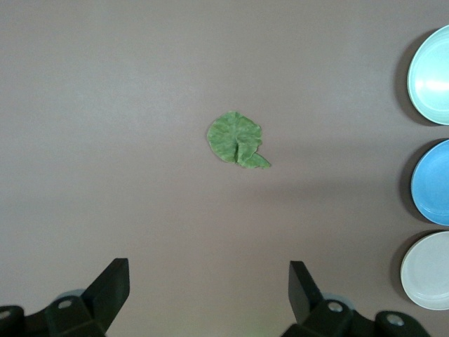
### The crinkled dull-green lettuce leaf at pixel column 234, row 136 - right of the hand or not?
yes

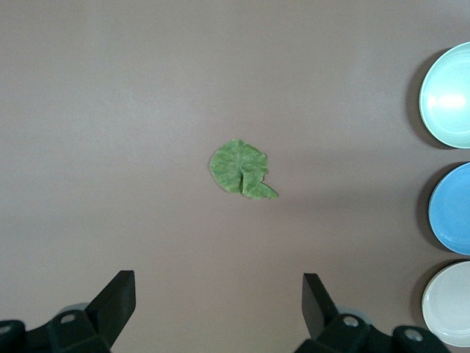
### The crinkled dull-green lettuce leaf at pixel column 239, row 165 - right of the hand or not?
yes

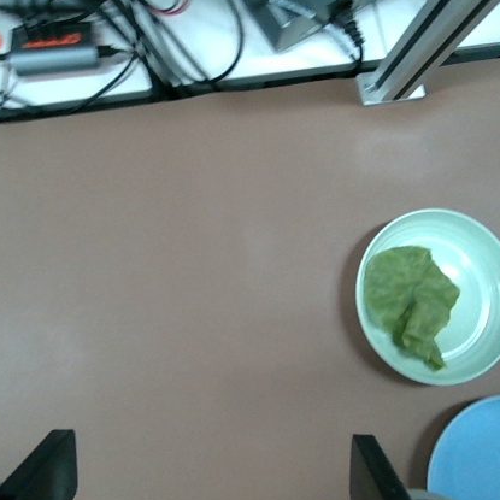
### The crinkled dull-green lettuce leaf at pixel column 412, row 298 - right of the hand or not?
yes

